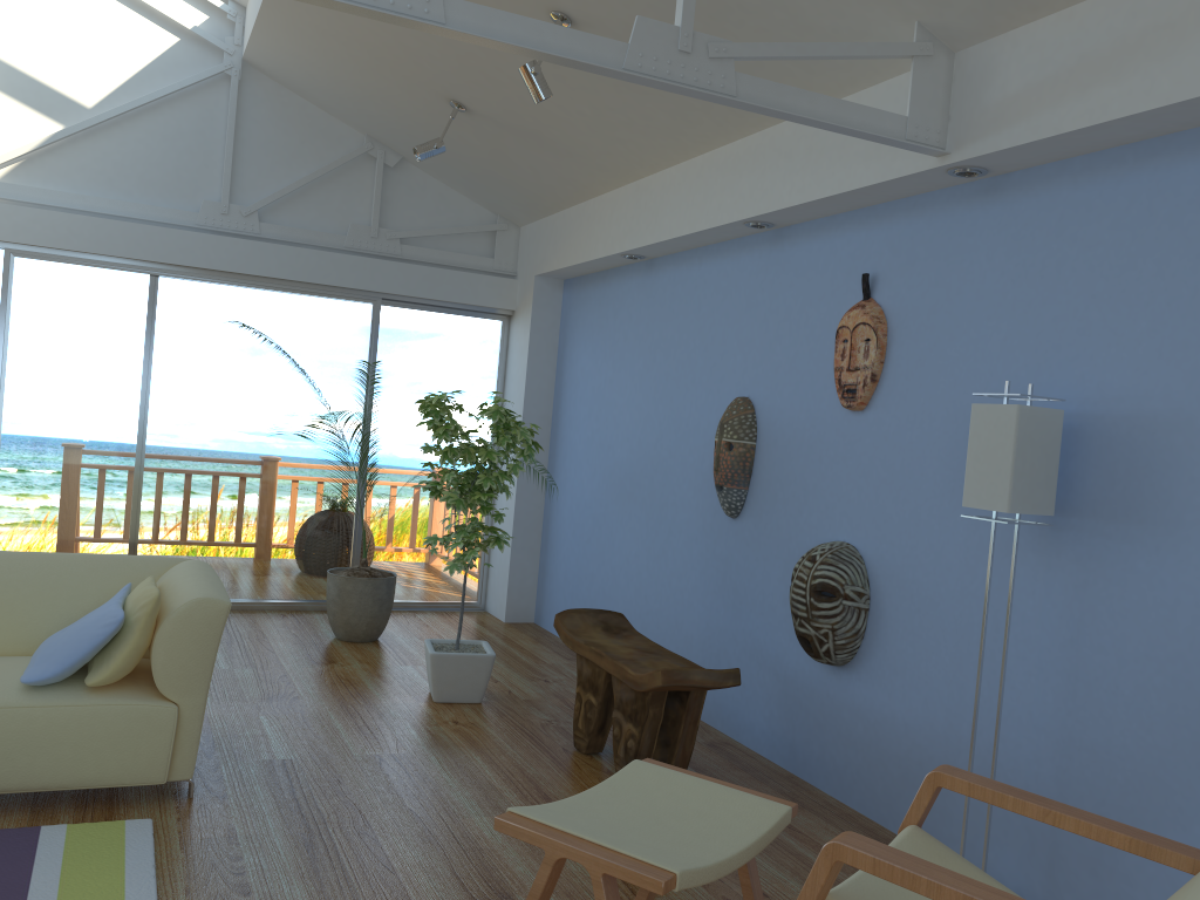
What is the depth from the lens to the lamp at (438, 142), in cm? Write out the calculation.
Opposite edges: (463, 105), (418, 161)
Real size across the view ≈ 37.3 cm
Apparent size = √((463 - 418)² + (161 - 105)²) = 72 px
Focal length ≈ 1040 px
Depth = focal length × real size / apparent size = 1040 × 37.3 / 72 = 538.8 cm
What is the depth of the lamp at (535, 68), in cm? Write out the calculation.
Opposite edges: (559, 11), (535, 103)
Real size across the view ≈ 37.5 cm
Apparent size = √((559 - 535)² + (103 - 11)²) = 95 px
Depth = focal length × real size / apparent size = 1040 × 37.5 / 95 = 410.5 cm
